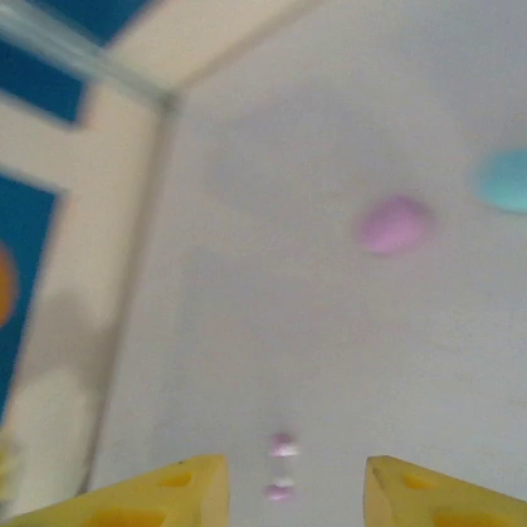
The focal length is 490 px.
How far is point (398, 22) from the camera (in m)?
0.495
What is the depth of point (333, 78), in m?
0.548
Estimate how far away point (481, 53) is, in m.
0.410
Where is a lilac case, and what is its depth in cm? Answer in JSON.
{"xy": [395, 227], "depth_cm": 40.5}
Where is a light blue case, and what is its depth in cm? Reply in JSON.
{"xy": [525, 180], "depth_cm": 33.2}
